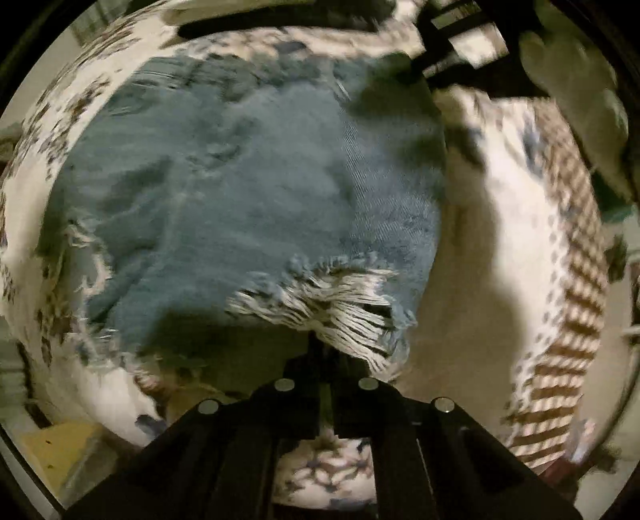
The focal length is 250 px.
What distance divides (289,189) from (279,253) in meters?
0.047

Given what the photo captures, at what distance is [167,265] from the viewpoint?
170 mm

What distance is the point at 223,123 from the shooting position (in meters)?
0.175

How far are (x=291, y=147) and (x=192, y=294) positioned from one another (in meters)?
0.137

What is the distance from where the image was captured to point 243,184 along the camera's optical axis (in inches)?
6.82

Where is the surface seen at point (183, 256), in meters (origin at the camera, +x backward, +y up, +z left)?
(-0.171, 0.011, 0.108)

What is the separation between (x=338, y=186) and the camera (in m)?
0.168

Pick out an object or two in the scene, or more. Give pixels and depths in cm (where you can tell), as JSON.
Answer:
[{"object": "floral blanket", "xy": [491, 225]}, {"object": "jeans", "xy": [240, 193], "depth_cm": 17.3}]

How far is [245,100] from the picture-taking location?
17.3 centimetres

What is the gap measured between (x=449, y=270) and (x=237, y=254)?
0.167 metres

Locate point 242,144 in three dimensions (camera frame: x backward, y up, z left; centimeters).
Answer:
(-17.5, 10.3, 6.4)

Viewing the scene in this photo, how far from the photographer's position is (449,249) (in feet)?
0.602

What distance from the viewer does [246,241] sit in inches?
6.67

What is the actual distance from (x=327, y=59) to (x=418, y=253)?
194 mm

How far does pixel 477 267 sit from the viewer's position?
181mm
